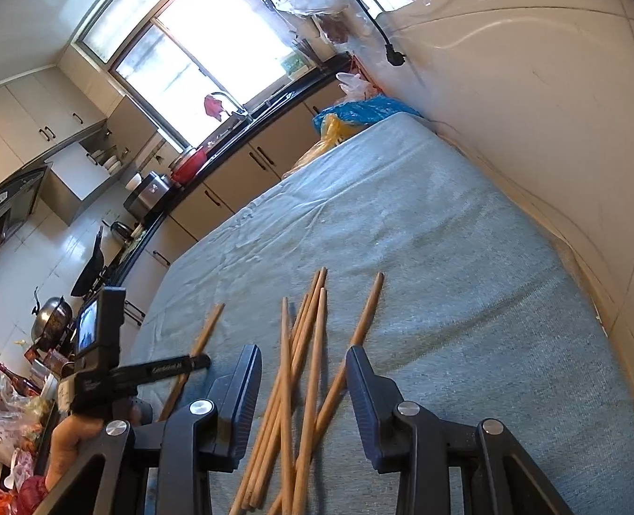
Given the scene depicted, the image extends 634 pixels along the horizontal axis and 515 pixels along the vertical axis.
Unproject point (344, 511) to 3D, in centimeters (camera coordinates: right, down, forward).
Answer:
(1.9, 15.3, 12.3)

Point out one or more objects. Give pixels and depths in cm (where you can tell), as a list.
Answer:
- blue bag (367, 110): 81.6 cm
- wall (542, 118)
- yellow bag (334, 129): 84.9 cm

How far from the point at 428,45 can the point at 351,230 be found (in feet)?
1.207

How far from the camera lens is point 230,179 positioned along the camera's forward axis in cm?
158.0

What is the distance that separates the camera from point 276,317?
11.92 inches

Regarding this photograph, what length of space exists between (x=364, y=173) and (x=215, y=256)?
335 mm

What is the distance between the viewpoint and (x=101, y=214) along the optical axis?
1.758 metres

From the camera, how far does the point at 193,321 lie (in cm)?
42.2

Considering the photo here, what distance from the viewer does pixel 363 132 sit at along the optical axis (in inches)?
21.13

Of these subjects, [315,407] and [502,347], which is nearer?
[502,347]

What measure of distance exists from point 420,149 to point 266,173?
1321 millimetres

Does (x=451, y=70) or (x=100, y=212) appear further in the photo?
(x=100, y=212)

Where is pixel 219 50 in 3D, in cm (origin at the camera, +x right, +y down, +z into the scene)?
(-67.1, -151.7, 159.3)

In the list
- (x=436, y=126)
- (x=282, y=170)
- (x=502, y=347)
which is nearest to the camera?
(x=502, y=347)

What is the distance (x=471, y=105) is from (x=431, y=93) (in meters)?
0.198

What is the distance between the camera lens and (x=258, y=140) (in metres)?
1.444

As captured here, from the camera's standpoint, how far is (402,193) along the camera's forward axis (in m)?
0.320

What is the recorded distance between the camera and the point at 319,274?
12.03 inches
